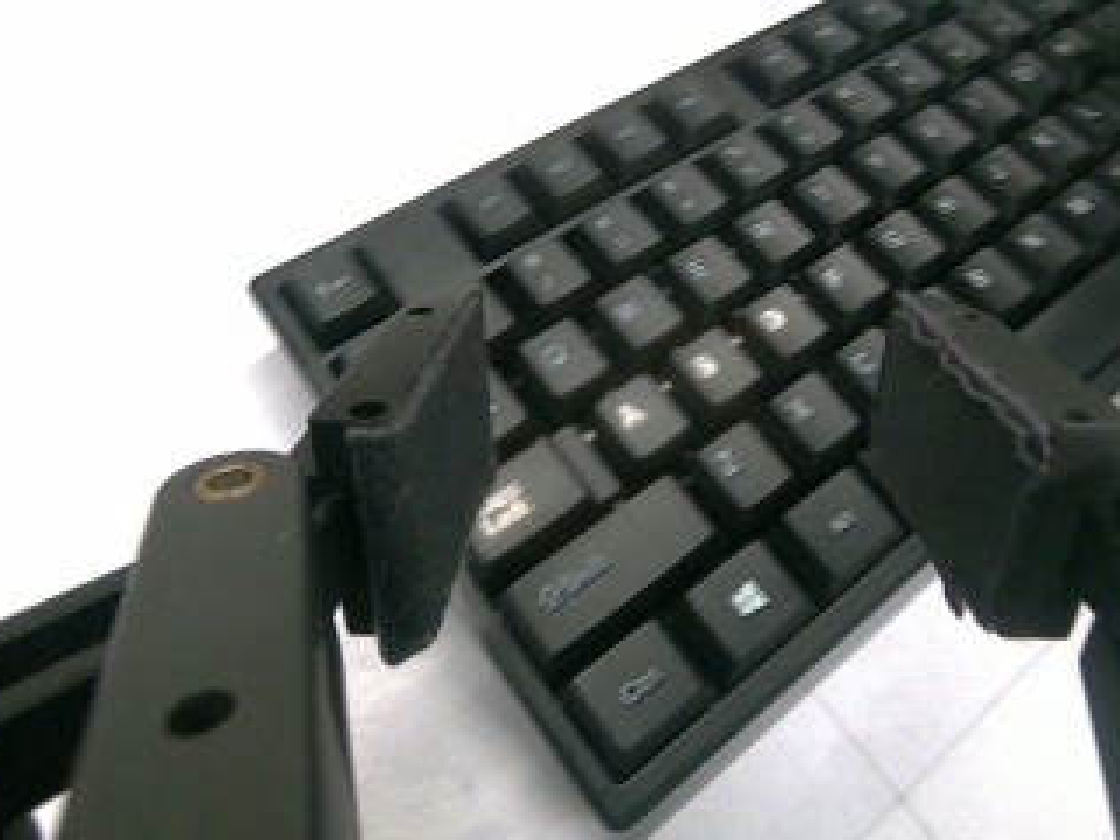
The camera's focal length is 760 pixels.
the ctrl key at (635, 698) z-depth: 12.4 centimeters.
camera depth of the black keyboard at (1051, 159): 18.6 centimeters.
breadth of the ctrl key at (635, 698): 2.0 centimeters.
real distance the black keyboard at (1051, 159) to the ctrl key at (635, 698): 16.3 centimeters.
